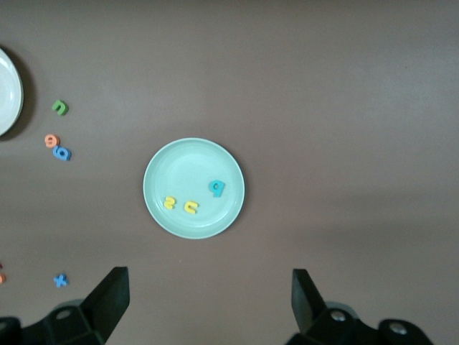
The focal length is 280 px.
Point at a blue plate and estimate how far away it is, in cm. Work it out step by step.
Position in the image: (191, 170)
Edges: (143, 188), (244, 188)
Size in the image = 244 - 143 = 101 px
Real size ~ 19.8 cm
Depth = focal length * real size / size in the image = 280 * 19.8 / 101 = 54.9 cm
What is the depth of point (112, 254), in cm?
59.4
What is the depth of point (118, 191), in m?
0.575
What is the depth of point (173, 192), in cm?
56.1
